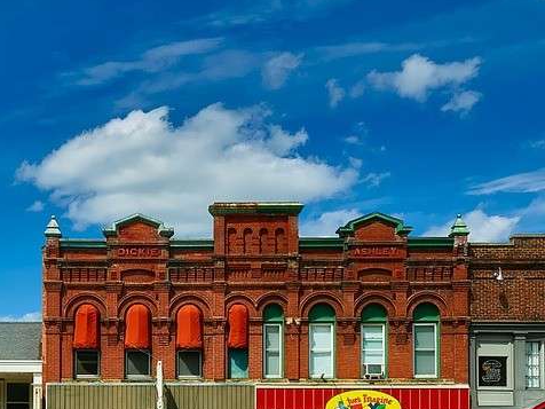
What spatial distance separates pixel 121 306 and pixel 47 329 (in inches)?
92.9

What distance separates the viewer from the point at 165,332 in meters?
39.7

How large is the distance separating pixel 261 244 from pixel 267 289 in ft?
4.53

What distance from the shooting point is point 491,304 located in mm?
40130

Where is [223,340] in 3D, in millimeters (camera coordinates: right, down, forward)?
(-1462, 4103, 39749)

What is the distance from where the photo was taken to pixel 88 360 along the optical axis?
39.7 metres

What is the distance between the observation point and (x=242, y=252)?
40.3 metres

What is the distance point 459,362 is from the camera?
3960cm

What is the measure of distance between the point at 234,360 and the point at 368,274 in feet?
15.8

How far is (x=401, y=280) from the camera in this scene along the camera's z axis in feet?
132

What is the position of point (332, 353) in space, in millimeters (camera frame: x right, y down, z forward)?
(1790, 4475, 40010)

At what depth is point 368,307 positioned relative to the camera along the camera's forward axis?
132 feet

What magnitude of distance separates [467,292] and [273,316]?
19.0 ft

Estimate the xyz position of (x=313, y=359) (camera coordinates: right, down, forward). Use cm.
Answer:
(121, 466, 4004)

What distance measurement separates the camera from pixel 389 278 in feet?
132

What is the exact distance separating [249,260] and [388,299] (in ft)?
14.2

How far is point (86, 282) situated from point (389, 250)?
9216 mm

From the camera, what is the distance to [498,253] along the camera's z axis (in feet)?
132
